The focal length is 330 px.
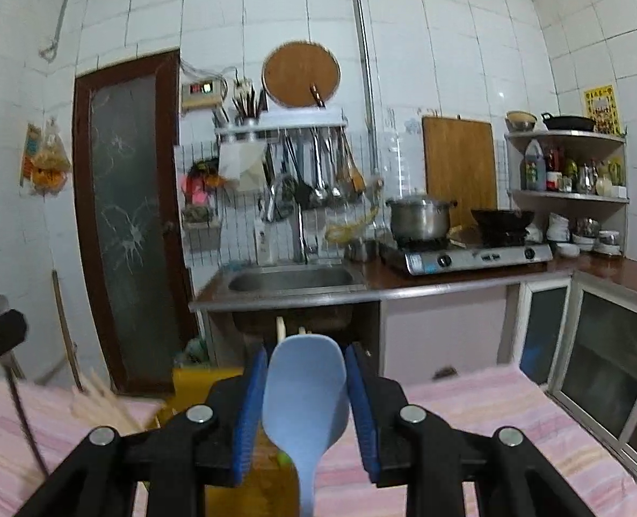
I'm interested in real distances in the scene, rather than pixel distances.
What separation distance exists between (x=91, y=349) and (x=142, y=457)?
205.7 centimetres

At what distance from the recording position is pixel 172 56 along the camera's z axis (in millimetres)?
1329

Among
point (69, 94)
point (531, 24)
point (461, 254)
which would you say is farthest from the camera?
point (531, 24)

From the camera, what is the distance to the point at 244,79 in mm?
1388

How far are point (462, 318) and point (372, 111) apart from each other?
3.357 ft

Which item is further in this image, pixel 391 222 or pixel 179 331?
pixel 179 331

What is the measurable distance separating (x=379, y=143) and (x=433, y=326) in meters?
0.886

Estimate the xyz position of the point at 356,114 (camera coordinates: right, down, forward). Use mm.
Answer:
(186, -693, 1480)

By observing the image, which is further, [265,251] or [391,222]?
[265,251]

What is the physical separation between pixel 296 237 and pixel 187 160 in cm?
64.2

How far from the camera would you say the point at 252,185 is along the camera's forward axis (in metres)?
1.391

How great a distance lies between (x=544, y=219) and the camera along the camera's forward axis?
1.602 metres

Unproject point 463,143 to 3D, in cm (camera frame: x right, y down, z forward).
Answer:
(75.9, -59.8, 153.5)

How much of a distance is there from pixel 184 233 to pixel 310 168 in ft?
2.219

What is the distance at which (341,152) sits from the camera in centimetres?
145.9

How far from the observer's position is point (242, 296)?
3.431 feet

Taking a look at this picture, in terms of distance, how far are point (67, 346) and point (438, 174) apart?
227.3 centimetres

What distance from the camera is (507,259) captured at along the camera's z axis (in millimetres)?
1144

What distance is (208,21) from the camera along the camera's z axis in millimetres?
1309

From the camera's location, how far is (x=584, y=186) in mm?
1266

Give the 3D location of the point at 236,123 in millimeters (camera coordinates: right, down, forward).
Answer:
(-366, -612, 1373)

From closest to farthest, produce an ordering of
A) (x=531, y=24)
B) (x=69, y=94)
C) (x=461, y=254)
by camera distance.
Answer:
(x=461, y=254), (x=69, y=94), (x=531, y=24)

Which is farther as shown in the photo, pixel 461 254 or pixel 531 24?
pixel 531 24
